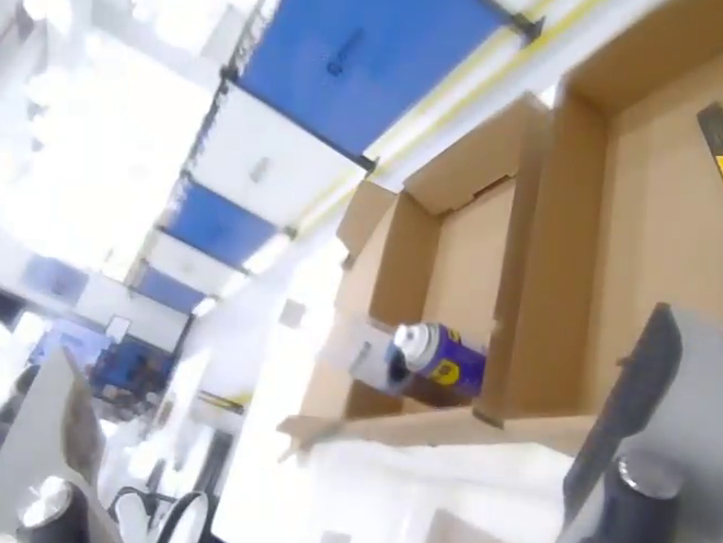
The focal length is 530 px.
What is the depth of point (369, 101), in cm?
321.9
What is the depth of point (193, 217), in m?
4.808
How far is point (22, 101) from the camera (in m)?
4.252
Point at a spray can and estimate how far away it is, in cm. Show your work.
Pixel: (431, 350)
Edge pixels: (431, 380), (450, 329)
Span in pixels = sqrt((450 - 431)^2 + (380 - 329)^2) = 54 px
Real span ≈ 4.4 cm
Depth = focal length * real span / span in pixels = 530 * 4.4 / 54 = 43.2 cm
